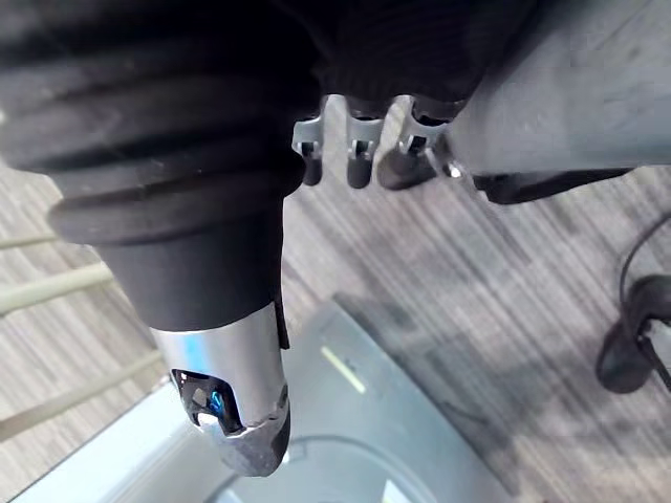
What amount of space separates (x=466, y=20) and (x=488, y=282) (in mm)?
509

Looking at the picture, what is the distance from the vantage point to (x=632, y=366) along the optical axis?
17.90 inches

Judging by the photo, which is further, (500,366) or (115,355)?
(115,355)

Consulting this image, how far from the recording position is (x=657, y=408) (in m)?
0.48

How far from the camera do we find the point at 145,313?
0.226ft

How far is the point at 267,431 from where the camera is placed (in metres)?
0.08

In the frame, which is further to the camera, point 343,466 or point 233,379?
point 343,466

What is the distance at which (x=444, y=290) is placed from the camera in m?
0.55

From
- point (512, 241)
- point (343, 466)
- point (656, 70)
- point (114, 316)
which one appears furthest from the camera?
point (114, 316)

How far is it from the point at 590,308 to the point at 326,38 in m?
0.59

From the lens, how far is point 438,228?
521 mm

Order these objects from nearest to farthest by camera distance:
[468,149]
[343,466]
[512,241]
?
[468,149], [343,466], [512,241]

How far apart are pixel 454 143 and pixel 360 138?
0.05 m

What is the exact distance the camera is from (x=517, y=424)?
1.854 ft

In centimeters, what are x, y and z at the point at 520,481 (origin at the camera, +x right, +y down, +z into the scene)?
(36.3, 41.4, 59.1)

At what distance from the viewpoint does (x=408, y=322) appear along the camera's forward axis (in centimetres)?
57.9

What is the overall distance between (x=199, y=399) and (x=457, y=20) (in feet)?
0.34

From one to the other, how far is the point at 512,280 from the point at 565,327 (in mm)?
111

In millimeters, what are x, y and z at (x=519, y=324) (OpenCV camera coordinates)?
(316, 102, 521)

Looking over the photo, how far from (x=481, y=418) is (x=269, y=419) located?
63.6cm

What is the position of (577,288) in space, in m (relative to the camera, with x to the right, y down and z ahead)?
(0.380, 0.040, 0.481)

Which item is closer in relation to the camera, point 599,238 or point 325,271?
point 599,238

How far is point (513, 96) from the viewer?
0.340ft
